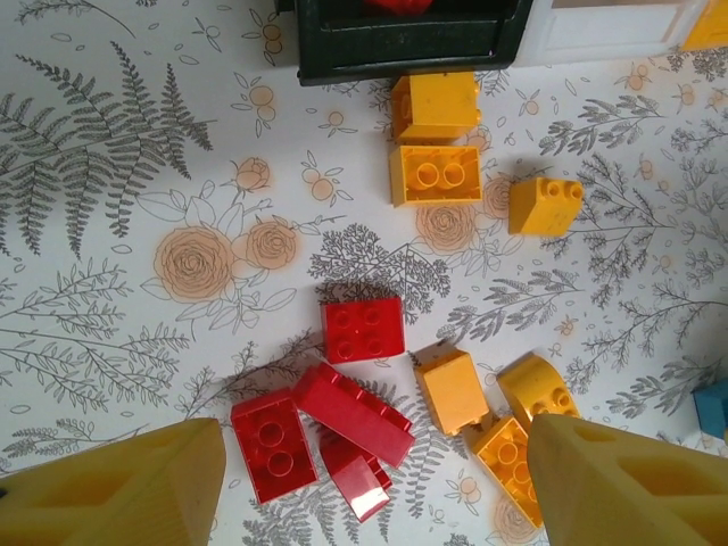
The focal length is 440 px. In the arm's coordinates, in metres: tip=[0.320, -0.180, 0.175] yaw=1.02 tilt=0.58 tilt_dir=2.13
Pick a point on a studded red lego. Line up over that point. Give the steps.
Studded red lego: pixel (266, 423)
Where the gripper would land: (295, 353)
Gap right in the image ~ -0.017 m
Gap up in the image ~ -0.033 m
Image right, in the arm's axes = (cos(yaw), sin(yaw)) = (cos(1.02), sin(1.02)) = (0.523, 0.852)
Image up, in the arm's axes = (-sin(yaw), cos(yaw)) = (-0.852, 0.523)
Move = gap right * image right + gap up * image up = -0.017 * (0.523, 0.852) + (-0.033) * (-0.852, 0.523) = (0.019, -0.032) m
Goal = tip + move = (0.320, -0.180) + (0.019, -0.032) = (0.339, -0.212) m
Distance to move = sqrt(0.019**2 + (-0.032)**2) = 0.037 m
Lined up already (within 0.02 m)? 0.037 >= 0.02, so no
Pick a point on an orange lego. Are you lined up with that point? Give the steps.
Orange lego: pixel (448, 381)
Where the gripper would land: (295, 353)
Gap right in the image ~ 0.086 m
Gap up in the image ~ -0.019 m
Image right, in the arm's axes = (cos(yaw), sin(yaw)) = (cos(1.02), sin(1.02)) = (0.523, 0.852)
Image up, in the arm's axes = (-sin(yaw), cos(yaw)) = (-0.852, 0.523)
Move = gap right * image right + gap up * image up = 0.086 * (0.523, 0.852) + (-0.019) * (-0.852, 0.523) = (0.061, 0.063) m
Goal = tip + move = (0.320, -0.180) + (0.061, 0.063) = (0.381, -0.117) m
Distance to move = sqrt(0.061**2 + 0.063**2) = 0.088 m
Lined up (within 0.02 m)? 0.088 >= 0.02, so no
